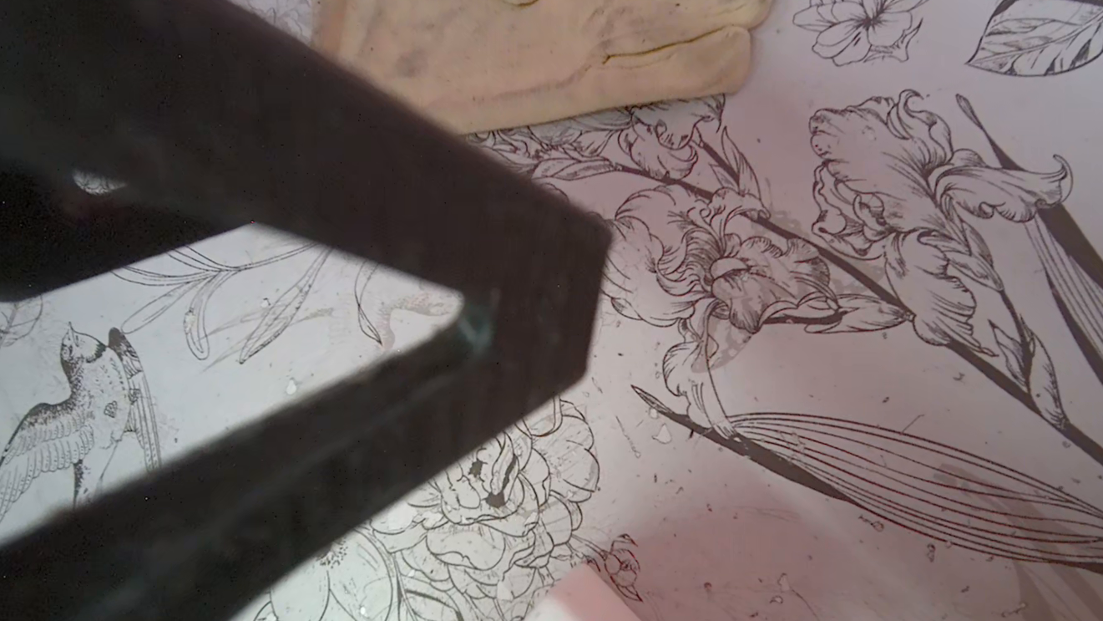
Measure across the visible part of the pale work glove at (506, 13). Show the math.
Actual span ≈ 22.9 cm
Edge pixels: (314, 13), (766, 13)
Span in pixels = 766 - 314 = 452 px
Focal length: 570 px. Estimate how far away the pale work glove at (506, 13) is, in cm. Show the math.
Depth = focal length * actual span / span in pixels = 570 * 22.9 / 452 = 28.9 cm
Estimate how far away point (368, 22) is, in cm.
29.9
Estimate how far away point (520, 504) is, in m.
0.244
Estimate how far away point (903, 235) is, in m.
0.249
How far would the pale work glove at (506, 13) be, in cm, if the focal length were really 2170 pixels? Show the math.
Depth = focal length * actual span / span in pixels = 2170 * 22.9 / 452 = 109.9 cm
